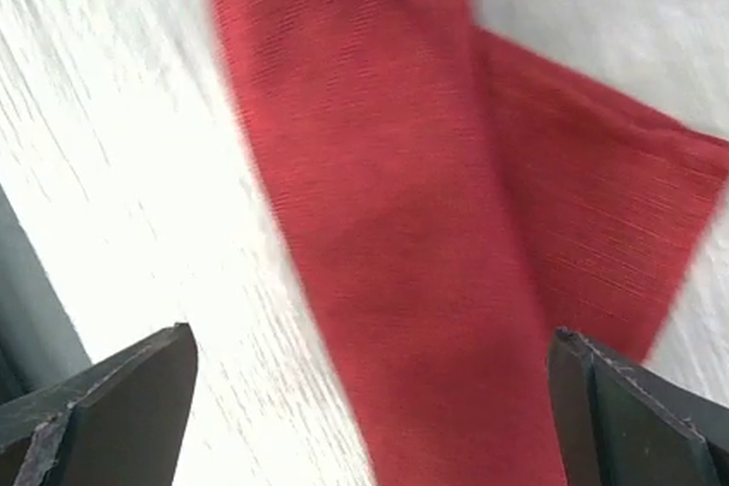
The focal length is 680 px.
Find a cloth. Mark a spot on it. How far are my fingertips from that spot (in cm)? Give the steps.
Where the fingertips would meet: at (371, 352), depth: about 14.9 cm
Cloth: at (471, 194), depth: about 16.8 cm
Ahead = object depth - fingertip depth = 16.8 - 14.9 = 1.9 cm
Right of the fingertips: about 2.5 cm
Down from the fingertips: about -3.7 cm
Distance = sqrt(ahead^2 + right^2 + down^2) = sqrt(1.9^2 + 2.5^2 + (-3.7)^2) = 4.9 cm
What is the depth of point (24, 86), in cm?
20.6
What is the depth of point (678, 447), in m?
0.089
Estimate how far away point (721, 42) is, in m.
0.180
